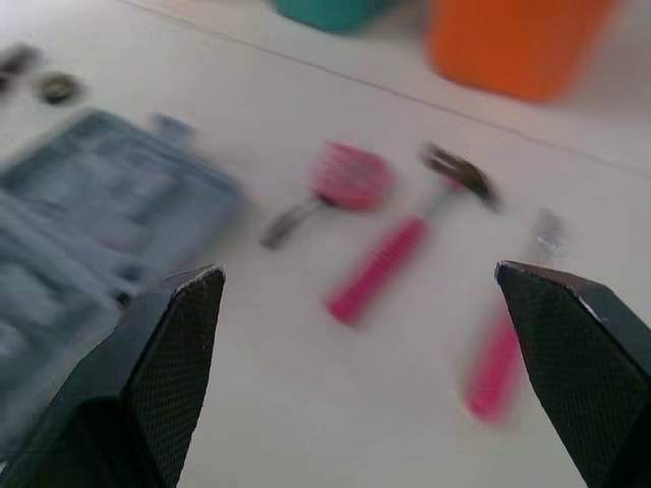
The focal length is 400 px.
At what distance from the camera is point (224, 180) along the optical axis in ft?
1.05

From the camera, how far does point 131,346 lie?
62 millimetres

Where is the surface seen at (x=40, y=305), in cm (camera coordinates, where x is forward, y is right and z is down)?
(27.3, -19.3, 4.3)

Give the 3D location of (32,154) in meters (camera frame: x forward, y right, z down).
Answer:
(0.353, -0.257, -0.078)

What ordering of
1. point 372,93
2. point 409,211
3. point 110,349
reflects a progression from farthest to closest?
point 372,93
point 409,211
point 110,349

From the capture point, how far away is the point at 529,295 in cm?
8.7

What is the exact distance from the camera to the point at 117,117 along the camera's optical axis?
14.16 inches

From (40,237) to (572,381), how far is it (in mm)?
347

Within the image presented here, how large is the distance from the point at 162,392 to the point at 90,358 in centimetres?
1.2

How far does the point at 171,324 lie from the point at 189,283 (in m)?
0.01

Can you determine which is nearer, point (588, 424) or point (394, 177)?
point (588, 424)

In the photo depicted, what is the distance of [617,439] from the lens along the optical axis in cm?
6.1

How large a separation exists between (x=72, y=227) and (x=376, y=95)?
11.34 inches

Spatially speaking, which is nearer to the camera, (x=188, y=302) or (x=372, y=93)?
(x=188, y=302)

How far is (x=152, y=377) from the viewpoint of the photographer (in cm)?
6.2

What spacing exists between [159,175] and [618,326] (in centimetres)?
33.2

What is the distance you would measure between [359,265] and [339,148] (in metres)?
0.11

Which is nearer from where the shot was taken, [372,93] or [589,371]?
[589,371]

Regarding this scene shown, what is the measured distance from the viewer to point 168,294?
0.244 feet

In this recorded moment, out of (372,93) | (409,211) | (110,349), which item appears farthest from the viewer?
(372,93)

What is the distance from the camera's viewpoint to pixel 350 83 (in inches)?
15.60

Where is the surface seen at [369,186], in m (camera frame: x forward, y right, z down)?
(0.319, 0.036, -0.044)

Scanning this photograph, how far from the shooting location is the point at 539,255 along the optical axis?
0.926 feet
